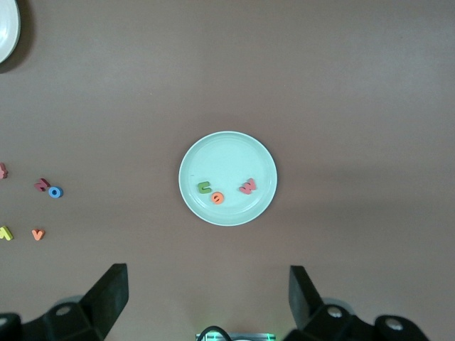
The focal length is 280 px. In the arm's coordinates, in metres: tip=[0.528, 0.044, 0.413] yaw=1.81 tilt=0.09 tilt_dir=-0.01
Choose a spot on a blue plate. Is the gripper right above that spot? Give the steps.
Blue plate: pixel (225, 159)
Where the gripper would land: (226, 159)
Gap right in the picture ~ -0.003 m
Gap up in the picture ~ 0.000 m
Picture right, in the arm's axes = (cos(yaw), sin(yaw)) = (cos(1.81), sin(1.81)) = (-0.237, 0.972)
Picture up, in the arm's axes = (-sin(yaw), cos(yaw)) = (-0.972, -0.237)
Move = gap right * picture right + gap up * picture up = -0.003 * (-0.237, 0.972) + 0.000 * (-0.972, -0.237) = (0.001, -0.003) m
Target = tip + move = (0.528, 0.044) + (0.001, -0.003) = (0.529, 0.041) m
Length of the move = sqrt(0.001**2 + (-0.003)**2) = 0.003 m
Lined up (within 0.02 m)? 0.003 < 0.02, so yes
